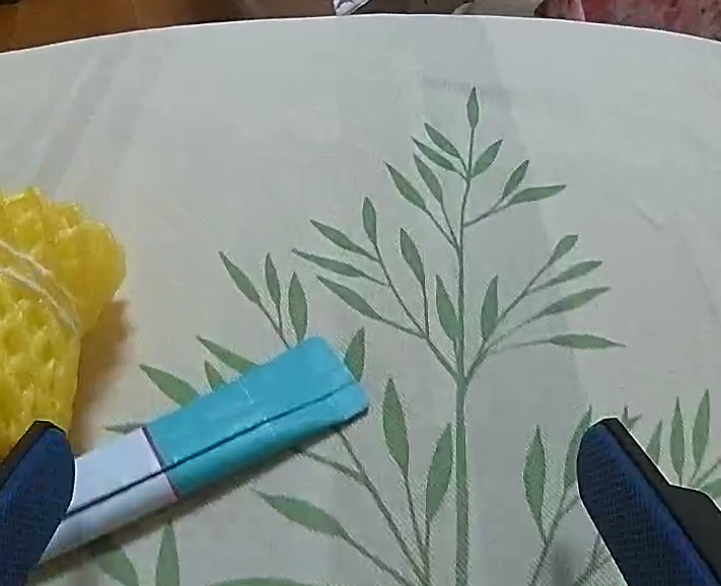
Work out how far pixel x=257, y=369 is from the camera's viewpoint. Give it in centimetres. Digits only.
14.8

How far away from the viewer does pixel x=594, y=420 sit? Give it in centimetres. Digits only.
14.5

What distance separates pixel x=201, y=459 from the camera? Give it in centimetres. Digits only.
13.0

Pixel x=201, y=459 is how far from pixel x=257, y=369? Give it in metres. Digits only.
0.027

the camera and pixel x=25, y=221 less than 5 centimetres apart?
No

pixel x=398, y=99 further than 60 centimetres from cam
No

